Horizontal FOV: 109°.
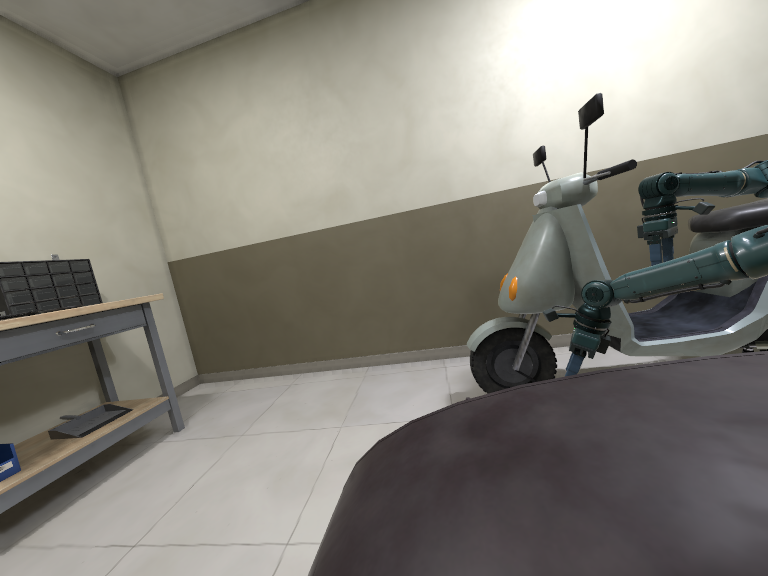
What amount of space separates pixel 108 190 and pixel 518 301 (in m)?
2.933

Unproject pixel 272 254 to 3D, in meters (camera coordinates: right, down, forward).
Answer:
(-0.913, -0.274, 2.262)

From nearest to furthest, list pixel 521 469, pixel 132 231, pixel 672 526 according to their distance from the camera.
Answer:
pixel 672 526 < pixel 521 469 < pixel 132 231

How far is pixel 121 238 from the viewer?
2.125m

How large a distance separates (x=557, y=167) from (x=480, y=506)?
2183 mm

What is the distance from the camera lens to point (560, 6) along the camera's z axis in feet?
5.521

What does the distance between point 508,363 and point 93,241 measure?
2.819 meters

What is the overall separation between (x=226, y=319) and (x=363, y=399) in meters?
1.498

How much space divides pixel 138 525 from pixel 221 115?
2550 mm

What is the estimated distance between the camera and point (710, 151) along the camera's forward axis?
1.653m

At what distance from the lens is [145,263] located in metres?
2.271

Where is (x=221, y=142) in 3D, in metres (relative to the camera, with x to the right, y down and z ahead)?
(-1.296, -1.160, 2.202)

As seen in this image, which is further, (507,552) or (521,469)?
(521,469)

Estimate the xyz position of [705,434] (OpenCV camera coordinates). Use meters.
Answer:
(0.165, 0.075, 0.142)

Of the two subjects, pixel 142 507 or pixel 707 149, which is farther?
pixel 707 149

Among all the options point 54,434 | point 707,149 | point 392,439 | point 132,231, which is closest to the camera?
point 392,439

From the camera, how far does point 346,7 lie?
1.897 m

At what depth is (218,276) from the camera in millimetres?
2383

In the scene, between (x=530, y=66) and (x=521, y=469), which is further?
(x=530, y=66)

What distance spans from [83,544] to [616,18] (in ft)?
11.958

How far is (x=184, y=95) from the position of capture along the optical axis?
7.220 feet

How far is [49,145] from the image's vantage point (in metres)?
1.796

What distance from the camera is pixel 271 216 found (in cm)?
221.7
